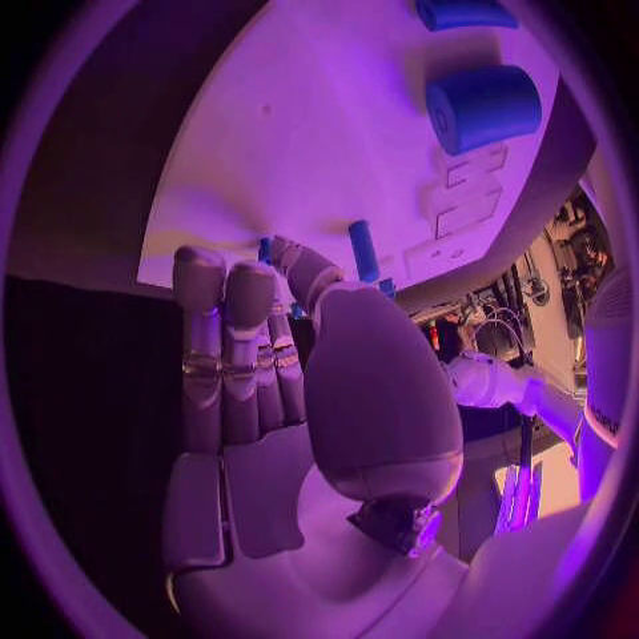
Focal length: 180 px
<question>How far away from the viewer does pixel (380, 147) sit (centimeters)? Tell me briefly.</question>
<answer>Depth: 8.4 cm.</answer>
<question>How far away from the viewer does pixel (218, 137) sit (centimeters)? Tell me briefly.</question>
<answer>Depth: 6.2 cm.</answer>
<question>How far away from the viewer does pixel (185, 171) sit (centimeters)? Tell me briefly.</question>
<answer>Depth: 6.9 cm.</answer>
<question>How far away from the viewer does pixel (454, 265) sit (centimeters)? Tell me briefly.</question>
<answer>Depth: 26.9 cm.</answer>
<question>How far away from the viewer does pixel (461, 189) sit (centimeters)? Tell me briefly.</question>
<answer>Depth: 9.8 cm.</answer>
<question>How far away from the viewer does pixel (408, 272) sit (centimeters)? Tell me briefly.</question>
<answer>Depth: 26.4 cm.</answer>
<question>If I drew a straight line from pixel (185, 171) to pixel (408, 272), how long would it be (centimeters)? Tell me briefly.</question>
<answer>They're about 29.5 cm apart.</answer>
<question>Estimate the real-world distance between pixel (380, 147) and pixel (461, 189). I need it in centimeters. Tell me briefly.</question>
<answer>About 7.6 cm apart.</answer>
